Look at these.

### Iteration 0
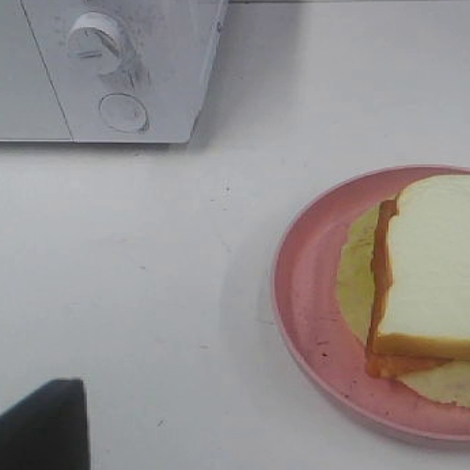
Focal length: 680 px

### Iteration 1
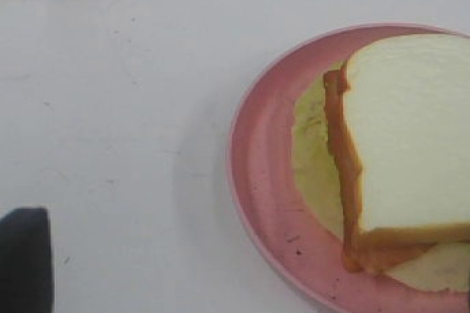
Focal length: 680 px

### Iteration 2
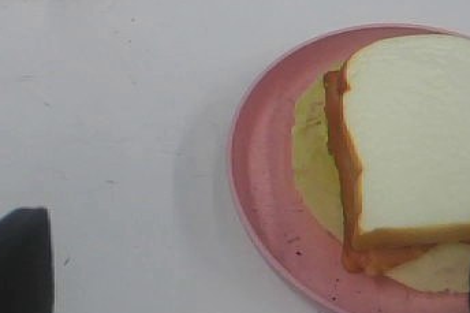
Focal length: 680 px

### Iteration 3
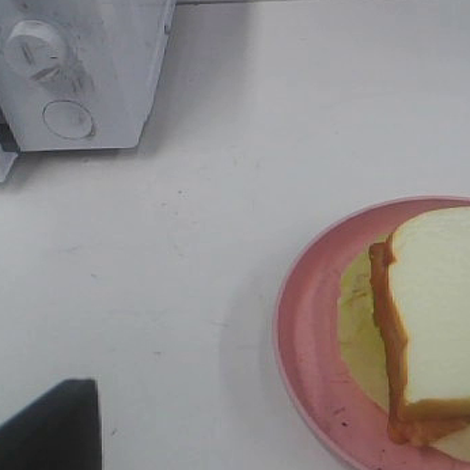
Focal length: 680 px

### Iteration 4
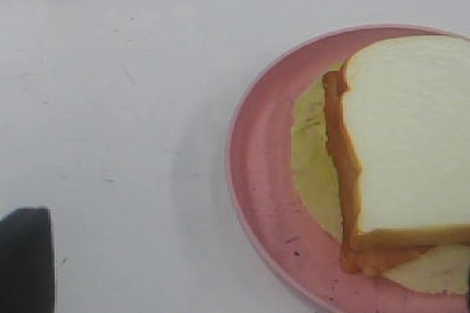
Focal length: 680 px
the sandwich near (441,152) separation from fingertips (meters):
0.262
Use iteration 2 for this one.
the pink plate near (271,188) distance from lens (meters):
0.405
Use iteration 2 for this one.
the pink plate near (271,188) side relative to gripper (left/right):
right
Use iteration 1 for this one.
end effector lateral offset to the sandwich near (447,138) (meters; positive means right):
0.105
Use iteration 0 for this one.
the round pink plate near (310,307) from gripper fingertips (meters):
0.307
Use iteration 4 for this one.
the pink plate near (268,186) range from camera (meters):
0.405
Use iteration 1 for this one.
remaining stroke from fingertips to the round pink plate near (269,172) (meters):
0.262
